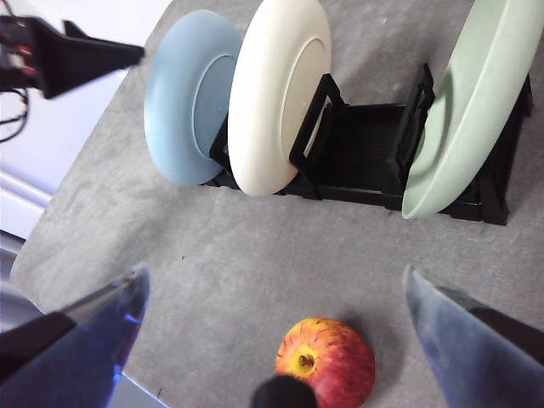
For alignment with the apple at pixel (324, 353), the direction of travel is right.
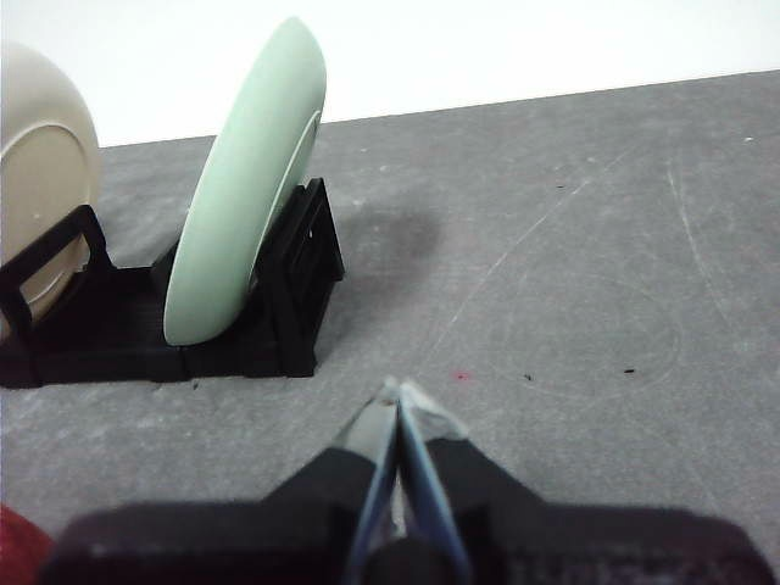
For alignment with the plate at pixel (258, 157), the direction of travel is left.
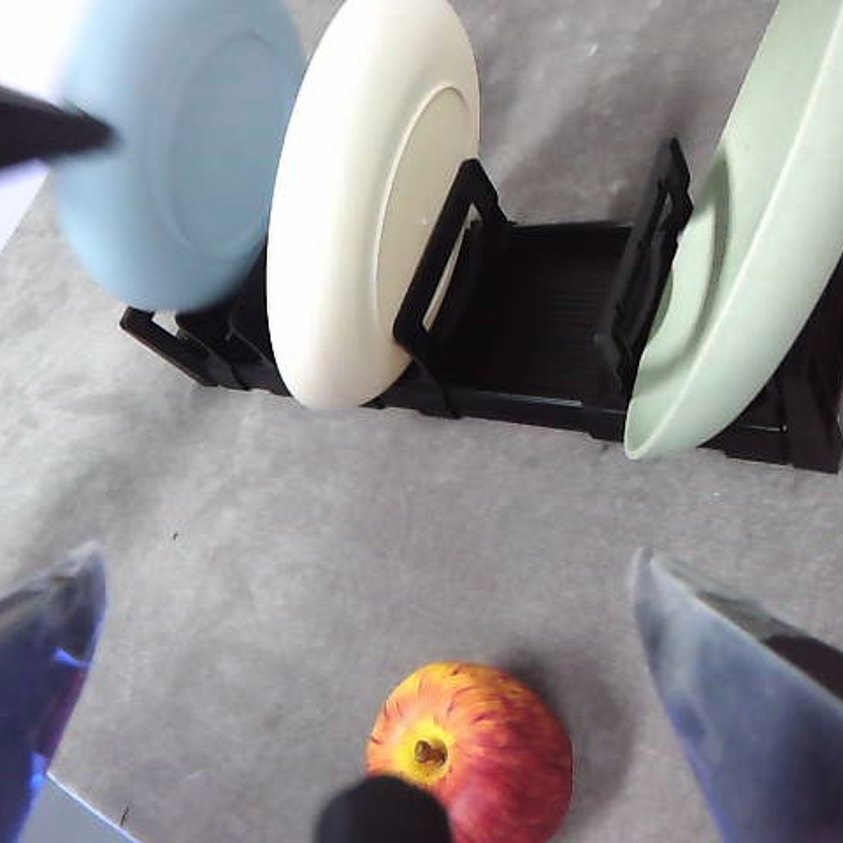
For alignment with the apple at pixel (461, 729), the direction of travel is right.
